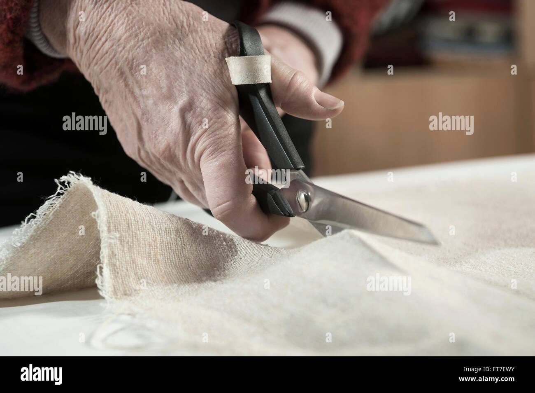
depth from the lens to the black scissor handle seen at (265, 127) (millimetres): 505
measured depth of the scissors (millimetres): 498
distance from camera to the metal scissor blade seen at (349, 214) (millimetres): 469
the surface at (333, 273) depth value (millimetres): 430
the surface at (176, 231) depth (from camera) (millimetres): 505
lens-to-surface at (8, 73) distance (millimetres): 592
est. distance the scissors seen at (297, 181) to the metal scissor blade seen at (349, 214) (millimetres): 47
